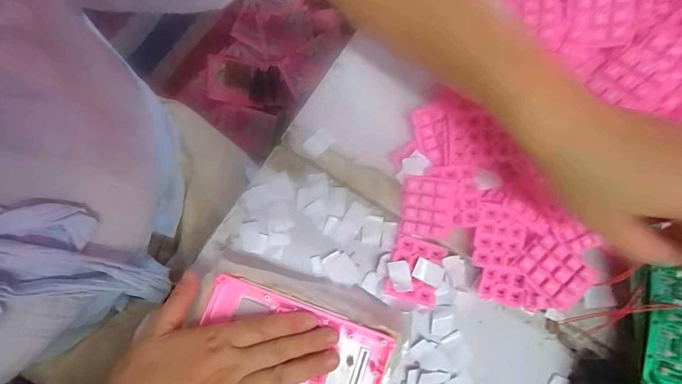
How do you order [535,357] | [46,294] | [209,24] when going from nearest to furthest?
[46,294] → [535,357] → [209,24]

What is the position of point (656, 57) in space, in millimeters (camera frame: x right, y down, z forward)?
(264, -112, 290)

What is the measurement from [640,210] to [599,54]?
177 millimetres

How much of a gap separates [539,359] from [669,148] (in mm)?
237

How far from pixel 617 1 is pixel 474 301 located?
0.292 m

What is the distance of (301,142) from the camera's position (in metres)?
0.357

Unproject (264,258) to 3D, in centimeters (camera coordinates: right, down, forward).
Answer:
(-7.7, 6.6, 34.8)

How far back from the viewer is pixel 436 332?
33.7 cm

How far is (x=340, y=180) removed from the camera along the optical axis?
360 millimetres

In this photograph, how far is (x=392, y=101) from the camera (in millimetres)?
371

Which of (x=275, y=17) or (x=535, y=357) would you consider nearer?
(x=535, y=357)

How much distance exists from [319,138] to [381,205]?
9.5 cm

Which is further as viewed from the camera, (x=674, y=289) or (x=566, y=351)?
(x=566, y=351)

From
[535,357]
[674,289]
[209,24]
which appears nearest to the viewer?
[674,289]

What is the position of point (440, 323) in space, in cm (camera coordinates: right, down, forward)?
(9.8, 12.9, 34.0)

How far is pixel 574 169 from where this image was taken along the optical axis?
0.709ft

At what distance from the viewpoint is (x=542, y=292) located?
317 millimetres

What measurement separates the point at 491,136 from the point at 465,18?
0.456 feet

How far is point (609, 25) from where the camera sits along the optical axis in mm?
295

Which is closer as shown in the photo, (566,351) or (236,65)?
(566,351)

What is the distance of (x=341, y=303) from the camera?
12.39 inches

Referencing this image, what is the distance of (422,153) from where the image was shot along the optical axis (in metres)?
0.351

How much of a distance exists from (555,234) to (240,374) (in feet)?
0.989
